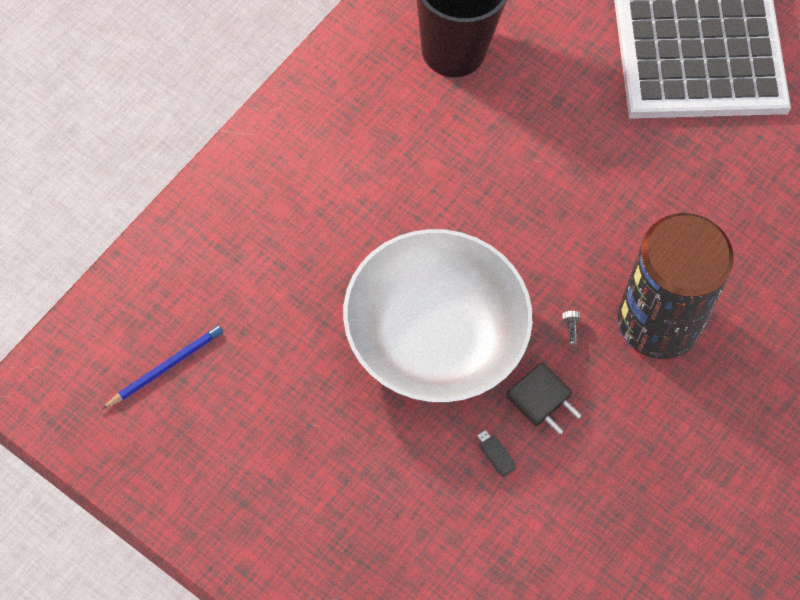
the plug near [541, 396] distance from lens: 1.42 m
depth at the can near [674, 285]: 1.34 m
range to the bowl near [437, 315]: 1.45 m
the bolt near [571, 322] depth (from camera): 1.45 m
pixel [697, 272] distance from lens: 1.34 m
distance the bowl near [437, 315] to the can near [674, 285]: 0.20 m
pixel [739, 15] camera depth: 1.56 m
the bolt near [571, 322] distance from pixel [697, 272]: 0.14 m
